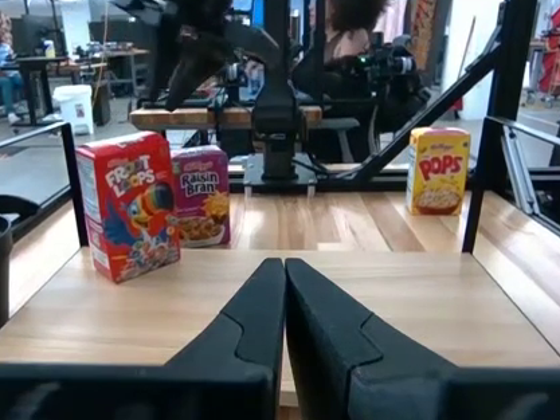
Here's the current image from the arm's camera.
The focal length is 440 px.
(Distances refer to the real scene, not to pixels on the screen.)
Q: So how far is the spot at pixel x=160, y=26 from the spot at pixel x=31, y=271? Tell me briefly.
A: Straight line: 13 in.
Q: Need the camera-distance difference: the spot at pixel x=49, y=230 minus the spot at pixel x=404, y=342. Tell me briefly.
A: Just about 21 in.
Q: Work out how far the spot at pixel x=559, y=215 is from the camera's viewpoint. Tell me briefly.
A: Looks like 30 in.
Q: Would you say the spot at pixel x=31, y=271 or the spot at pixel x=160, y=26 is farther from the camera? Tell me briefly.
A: The spot at pixel x=31, y=271 is the more distant one.
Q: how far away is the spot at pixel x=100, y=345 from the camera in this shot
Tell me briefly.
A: It's roughly 12 in from the lens.
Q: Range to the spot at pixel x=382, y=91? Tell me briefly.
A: It's about 65 in away.
